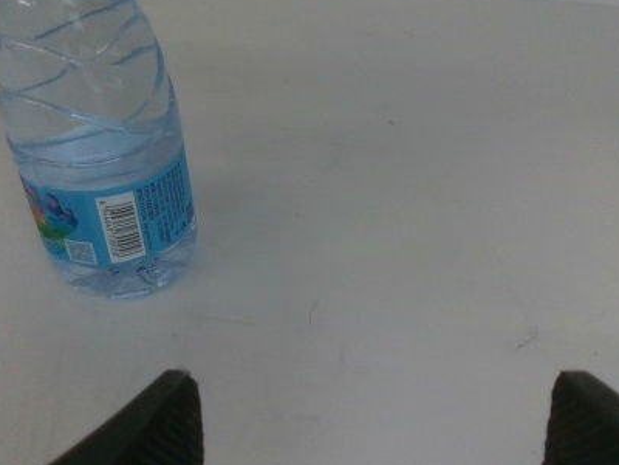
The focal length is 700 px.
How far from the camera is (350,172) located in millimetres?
381

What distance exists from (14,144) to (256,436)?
0.443 feet

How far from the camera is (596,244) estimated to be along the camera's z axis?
334 mm

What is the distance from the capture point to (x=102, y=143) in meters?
0.25

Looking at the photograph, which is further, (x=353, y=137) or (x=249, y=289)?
(x=353, y=137)

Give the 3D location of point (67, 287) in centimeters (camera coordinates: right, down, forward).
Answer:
(-10.6, 2.4, 31.0)

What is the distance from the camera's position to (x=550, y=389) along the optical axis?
0.27 meters

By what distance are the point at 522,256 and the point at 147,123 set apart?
0.595 ft

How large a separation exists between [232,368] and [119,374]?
0.141 ft

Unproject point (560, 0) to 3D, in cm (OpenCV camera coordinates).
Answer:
(21.2, -19.5, 58.6)

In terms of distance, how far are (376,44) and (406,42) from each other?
22mm

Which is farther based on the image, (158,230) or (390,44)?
(390,44)

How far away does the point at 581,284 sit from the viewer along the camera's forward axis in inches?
12.29

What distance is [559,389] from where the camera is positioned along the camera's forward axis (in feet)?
0.36

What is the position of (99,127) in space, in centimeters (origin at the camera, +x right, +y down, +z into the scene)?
(-7.4, -3.7, 24.9)

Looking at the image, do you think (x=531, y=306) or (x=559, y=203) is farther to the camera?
(x=559, y=203)

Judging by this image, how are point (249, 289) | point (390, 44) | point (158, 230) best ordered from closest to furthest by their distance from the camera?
point (158, 230) → point (249, 289) → point (390, 44)

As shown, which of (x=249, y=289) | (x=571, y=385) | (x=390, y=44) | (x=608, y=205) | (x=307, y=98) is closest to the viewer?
(x=571, y=385)

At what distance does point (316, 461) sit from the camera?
242 mm

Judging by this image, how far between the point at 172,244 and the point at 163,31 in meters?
0.28

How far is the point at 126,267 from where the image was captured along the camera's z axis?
0.941ft

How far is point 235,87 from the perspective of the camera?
45.6 cm

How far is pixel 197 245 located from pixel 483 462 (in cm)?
16.3
